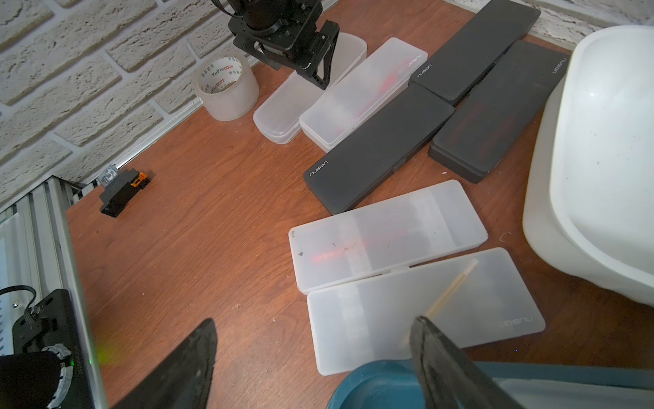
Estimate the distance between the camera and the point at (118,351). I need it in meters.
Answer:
0.273 m
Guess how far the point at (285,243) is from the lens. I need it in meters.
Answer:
0.287 m
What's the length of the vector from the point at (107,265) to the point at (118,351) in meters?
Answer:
0.112 m
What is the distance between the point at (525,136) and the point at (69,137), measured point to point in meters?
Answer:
0.678 m
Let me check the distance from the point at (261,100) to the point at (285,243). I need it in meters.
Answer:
0.242 m
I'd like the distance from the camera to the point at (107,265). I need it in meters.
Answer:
0.322 m
